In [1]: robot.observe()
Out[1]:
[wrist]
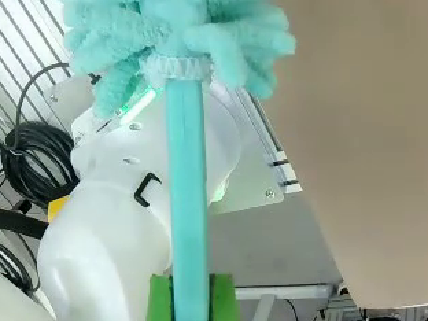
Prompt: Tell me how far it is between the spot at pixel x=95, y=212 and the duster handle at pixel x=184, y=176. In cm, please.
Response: Roughly 26 centimetres

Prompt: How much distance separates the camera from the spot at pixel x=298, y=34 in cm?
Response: Roughly 33 centimetres

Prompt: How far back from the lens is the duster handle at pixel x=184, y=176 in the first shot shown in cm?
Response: Roughly 12 centimetres

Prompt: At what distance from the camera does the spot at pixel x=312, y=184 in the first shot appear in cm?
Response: Roughly 40 centimetres

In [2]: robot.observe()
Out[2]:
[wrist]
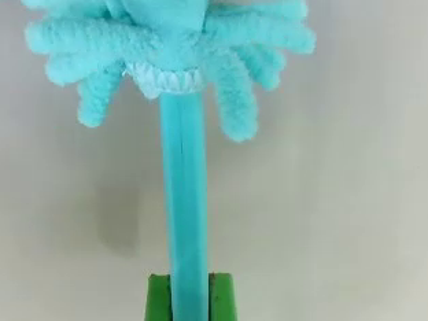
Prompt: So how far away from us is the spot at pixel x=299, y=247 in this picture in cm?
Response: Roughly 21 centimetres

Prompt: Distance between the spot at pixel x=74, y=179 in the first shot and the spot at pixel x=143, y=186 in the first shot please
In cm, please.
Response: Roughly 20 centimetres

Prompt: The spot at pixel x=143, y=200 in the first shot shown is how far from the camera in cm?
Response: Roughly 38 centimetres

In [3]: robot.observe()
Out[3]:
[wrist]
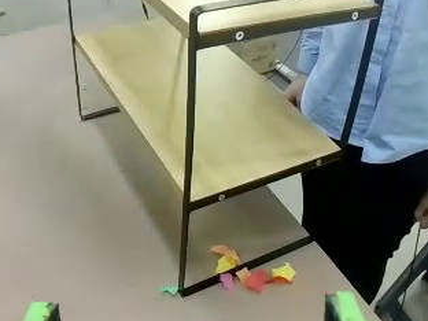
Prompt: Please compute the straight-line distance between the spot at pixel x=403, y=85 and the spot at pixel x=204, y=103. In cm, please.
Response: Roughly 27 centimetres

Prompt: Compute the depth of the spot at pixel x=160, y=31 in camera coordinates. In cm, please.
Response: Roughly 74 centimetres

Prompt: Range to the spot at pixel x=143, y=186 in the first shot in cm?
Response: Roughly 39 centimetres

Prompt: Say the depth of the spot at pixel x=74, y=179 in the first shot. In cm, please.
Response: Roughly 57 centimetres

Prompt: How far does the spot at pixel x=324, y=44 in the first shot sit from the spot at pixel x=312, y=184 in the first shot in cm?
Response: Roughly 12 centimetres

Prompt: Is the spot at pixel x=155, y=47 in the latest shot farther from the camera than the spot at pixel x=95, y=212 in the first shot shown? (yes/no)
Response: Yes

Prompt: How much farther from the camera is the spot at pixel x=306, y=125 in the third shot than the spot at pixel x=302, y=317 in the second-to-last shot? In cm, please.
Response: 34 centimetres

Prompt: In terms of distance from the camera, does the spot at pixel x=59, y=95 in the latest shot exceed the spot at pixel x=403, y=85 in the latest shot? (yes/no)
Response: Yes

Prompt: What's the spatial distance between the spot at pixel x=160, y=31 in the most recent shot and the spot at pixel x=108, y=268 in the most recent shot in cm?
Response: Roughly 36 centimetres

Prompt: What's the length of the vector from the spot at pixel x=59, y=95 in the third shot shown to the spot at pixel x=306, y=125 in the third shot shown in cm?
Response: Roughly 53 centimetres

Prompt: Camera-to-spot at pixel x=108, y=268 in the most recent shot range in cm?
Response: Roughly 61 centimetres

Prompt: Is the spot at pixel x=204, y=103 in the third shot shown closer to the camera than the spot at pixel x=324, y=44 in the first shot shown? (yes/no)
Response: No

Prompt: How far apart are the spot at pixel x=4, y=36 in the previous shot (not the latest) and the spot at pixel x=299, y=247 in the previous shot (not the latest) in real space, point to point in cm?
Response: Roughly 15 centimetres

